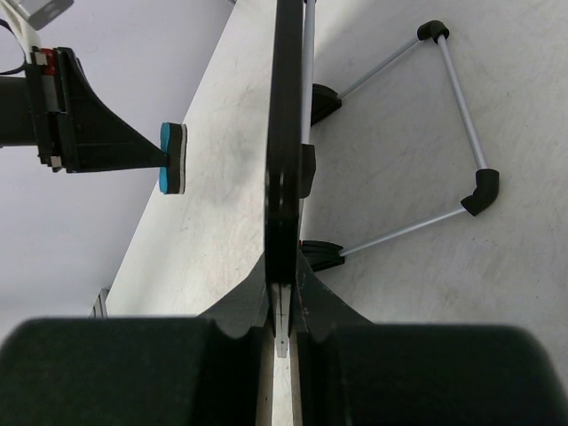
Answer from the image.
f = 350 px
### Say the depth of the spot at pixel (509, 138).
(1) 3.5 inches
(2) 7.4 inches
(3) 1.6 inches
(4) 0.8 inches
(2)

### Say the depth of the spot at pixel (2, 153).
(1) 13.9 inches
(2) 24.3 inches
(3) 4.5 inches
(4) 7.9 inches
(2)

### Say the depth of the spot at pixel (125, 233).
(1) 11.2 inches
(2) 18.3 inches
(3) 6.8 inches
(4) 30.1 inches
(4)

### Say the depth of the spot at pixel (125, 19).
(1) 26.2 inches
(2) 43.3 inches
(1)

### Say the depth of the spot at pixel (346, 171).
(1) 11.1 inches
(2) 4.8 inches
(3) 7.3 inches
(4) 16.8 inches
(1)

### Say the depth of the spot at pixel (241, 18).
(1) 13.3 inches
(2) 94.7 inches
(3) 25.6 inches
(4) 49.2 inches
(3)

